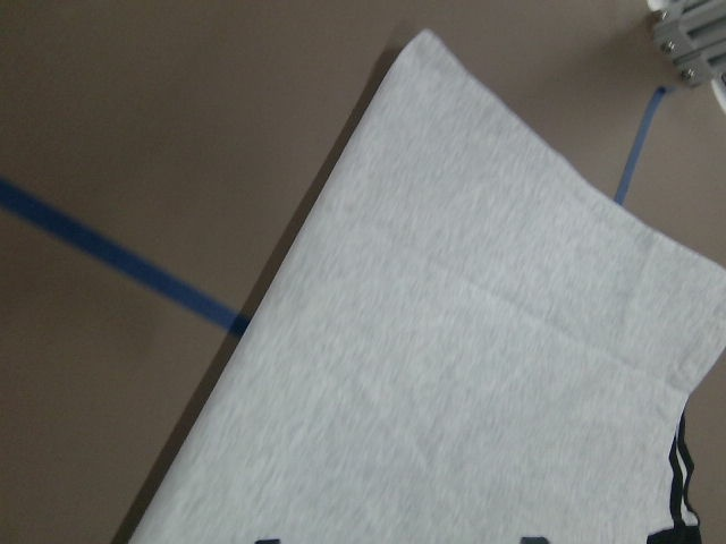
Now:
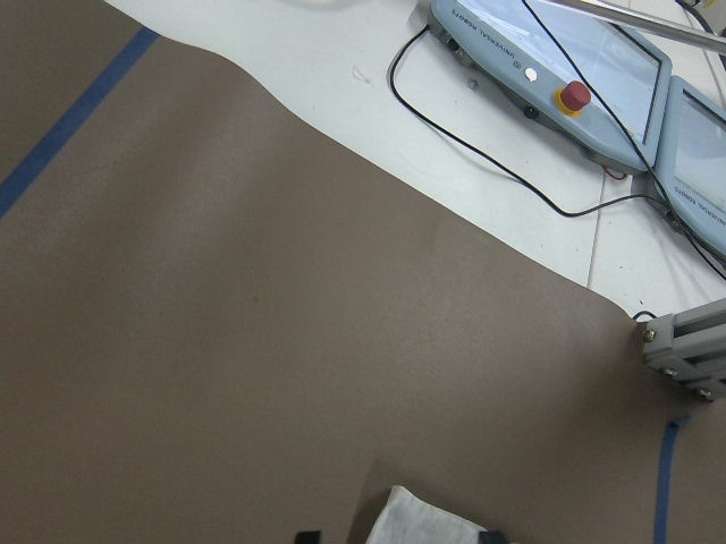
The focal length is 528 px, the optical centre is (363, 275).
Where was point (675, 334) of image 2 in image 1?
[684, 10]
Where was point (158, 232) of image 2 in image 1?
out of view
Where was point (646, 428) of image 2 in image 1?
[641, 85]
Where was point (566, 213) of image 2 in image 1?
out of view
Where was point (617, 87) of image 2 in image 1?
out of view
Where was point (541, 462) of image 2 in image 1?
[565, 69]
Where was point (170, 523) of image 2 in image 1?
out of view
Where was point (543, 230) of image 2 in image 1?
out of view
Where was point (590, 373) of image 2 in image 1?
[611, 28]
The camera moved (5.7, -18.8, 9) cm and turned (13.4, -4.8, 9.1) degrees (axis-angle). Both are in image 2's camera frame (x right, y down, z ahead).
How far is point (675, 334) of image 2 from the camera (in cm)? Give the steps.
Same point in image 1: (684, 10)
Lens distortion: small
Without the rotation = (684, 10) rotated by (-13.4, 4.8, -9.1) degrees = (678, 94)
Parallax in y = 94 − 334 = -240 px
Pixels from centre = 94 − 275 = -181 px
Depth = (focal length × move down − pixels from centre × move ahead) / parallax = (528 × (-18.8) − (-181) × 9) / (-240) = (-9926.4 − (-1629)) / (-240) = -8297.4 / (-240) = 34.6 cm
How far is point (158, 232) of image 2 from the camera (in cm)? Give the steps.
Same point in image 1: out of view, so can't triangulate
Depth ≈ 26.2 cm
